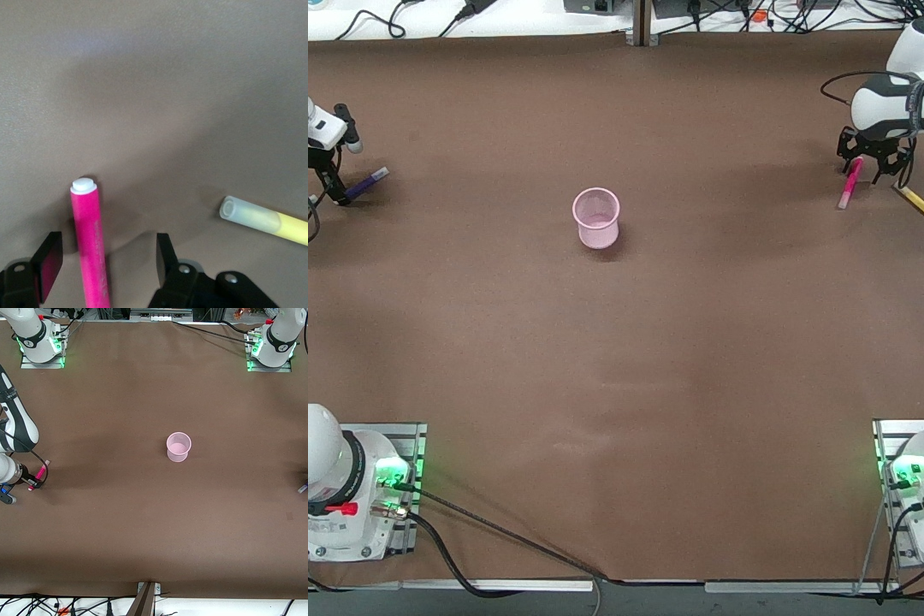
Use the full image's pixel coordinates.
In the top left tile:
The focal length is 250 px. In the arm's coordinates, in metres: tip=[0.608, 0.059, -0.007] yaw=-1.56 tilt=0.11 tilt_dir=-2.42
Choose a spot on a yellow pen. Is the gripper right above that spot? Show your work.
Yellow pen: at (280, 225)
Spot straight below the gripper: (110, 245)
Gap right in the image ≈ 0.112 m
Gap up in the image ≈ 0.012 m
Image right, in the arm's axes = (cos(yaw), sin(yaw)) = (cos(-1.56), sin(-1.56)) = (0.011, -1.000)
Image up, in the arm's axes = (-sin(yaw), cos(yaw)) = (1.000, 0.011)
Move = gap right · image right + gap up · image up = 0.112 · (0.011, -1.000) + 0.012 · (1.000, 0.011) = (0.013, -0.112) m
New position = tip + move = (0.608, 0.059) + (0.013, -0.112) = (0.621, -0.053) m
Length of the move = √(0.013² + (-0.112)²) = 0.113 m
Lined up (within 0.02 m)? 0.113 ≥ 0.02, so no
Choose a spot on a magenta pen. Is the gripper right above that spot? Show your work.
Magenta pen: at (88, 243)
Spot straight below the gripper: (110, 245)
Gap right in the image ≈ -0.013 m
Gap up in the image ≈ 0.011 m
Image right, in the arm's axes = (cos(yaw), sin(yaw)) = (cos(-1.56), sin(-1.56)) = (0.011, -1.000)
Image up, in the arm's axes = (-sin(yaw), cos(yaw)) = (1.000, 0.011)
Move = gap right · image right + gap up · image up = -0.013 · (0.011, -1.000) + 0.011 · (1.000, 0.011) = (0.011, 0.013) m
New position = tip + move = (0.608, 0.059) + (0.011, 0.013) = (0.619, 0.072) m
Length of the move = √(0.011² + 0.013²) = 0.017 m
Lined up (within 0.02 m)? 0.017 < 0.02, so yes
